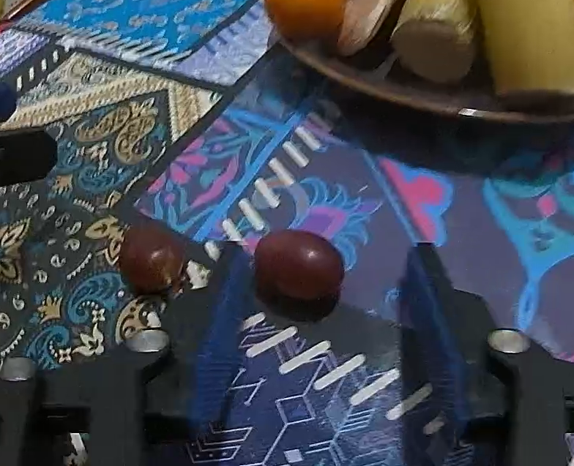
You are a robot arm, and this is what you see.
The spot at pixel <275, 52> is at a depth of 21 centimetres.
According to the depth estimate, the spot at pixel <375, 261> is 14 centimetres from the camera.
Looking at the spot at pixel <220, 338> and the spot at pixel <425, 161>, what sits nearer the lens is the spot at pixel <220, 338>.
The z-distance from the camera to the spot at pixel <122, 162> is 18 centimetres.
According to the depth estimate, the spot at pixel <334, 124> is 18 centimetres from the camera.
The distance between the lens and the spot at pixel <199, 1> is 26 centimetres.
